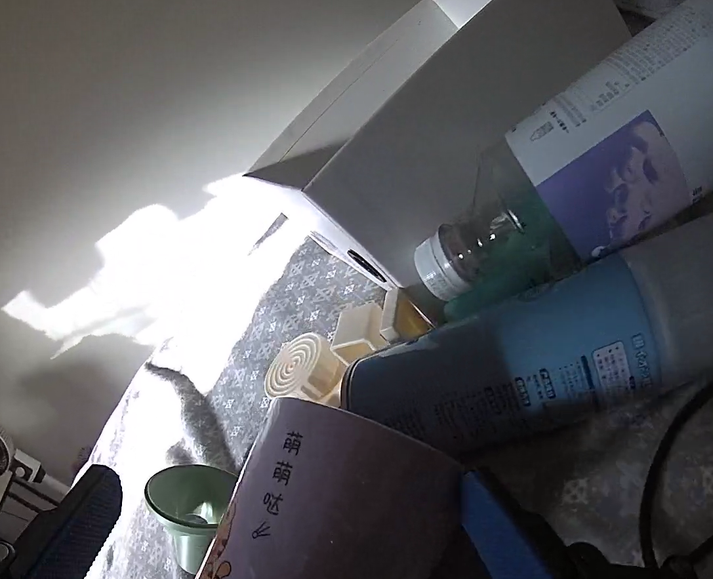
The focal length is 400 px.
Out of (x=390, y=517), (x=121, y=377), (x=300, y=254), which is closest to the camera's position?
(x=390, y=517)

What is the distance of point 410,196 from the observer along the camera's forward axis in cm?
14.5

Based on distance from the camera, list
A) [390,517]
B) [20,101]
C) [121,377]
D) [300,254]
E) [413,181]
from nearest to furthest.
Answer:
[390,517] → [413,181] → [300,254] → [20,101] → [121,377]

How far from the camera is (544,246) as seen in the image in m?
0.14

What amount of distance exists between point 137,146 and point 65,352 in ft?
2.21

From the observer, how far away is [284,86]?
1030 millimetres

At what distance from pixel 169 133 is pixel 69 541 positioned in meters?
1.11

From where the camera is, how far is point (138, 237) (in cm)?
100.2

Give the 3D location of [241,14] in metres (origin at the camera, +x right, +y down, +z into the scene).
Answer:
(-0.274, -0.799, 0.915)

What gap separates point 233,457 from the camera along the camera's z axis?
0.20 metres

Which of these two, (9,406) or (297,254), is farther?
(9,406)

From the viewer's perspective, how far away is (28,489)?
35.89 inches

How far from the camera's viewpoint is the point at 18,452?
0.91 metres

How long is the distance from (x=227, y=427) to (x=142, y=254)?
96.5cm

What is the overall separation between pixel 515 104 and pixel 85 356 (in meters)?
1.29

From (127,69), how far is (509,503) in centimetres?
119.9

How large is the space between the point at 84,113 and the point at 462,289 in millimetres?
1133

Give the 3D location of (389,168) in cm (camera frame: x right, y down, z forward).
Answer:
(1.3, -4.3, 13.9)

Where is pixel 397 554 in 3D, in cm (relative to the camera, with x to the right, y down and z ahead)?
(1.3, 6.6, 8.6)

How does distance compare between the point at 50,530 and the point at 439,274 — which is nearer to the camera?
the point at 50,530

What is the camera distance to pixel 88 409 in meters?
1.07

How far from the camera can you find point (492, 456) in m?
0.12

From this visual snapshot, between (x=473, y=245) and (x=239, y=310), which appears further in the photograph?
(x=239, y=310)
